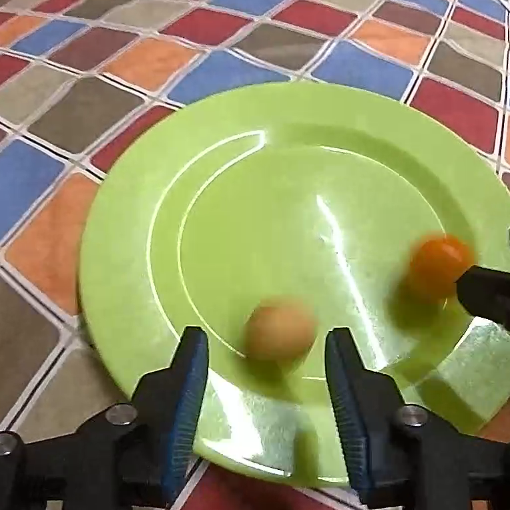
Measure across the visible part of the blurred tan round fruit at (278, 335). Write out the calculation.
Real size ≈ 2.5 cm
Edges: (272, 364), (287, 301)
Size in the image = sqrt((287 - 272)^2 + (364 - 301)^2) = 65 px
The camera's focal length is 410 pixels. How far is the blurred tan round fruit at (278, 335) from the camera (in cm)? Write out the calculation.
Distance = focal length * real size / size in the image = 410 * 2.5 / 65 = 15.8 cm
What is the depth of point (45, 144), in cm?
24.0
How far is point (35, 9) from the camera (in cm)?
39.1
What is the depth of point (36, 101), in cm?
27.0
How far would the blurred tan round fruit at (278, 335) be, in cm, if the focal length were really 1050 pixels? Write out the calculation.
Distance = focal length * real size / size in the image = 1050 * 2.5 / 65 = 40.4 cm
